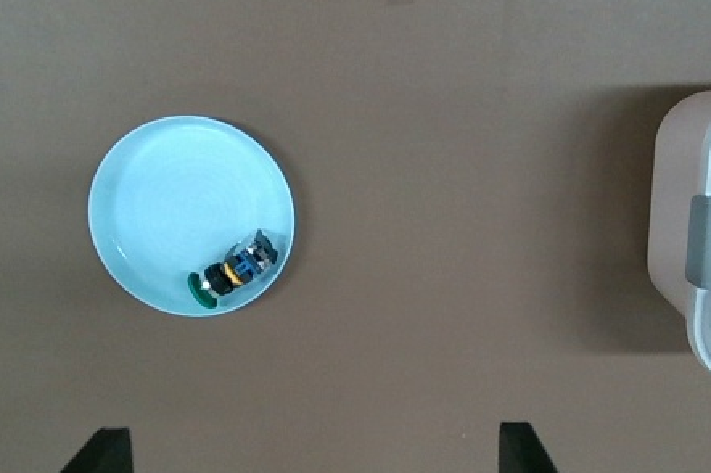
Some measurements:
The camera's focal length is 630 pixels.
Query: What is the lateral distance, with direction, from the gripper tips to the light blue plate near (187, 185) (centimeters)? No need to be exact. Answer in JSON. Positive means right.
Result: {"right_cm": -15}
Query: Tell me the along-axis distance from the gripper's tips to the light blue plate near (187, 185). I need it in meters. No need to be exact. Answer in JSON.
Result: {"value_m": 0.41}
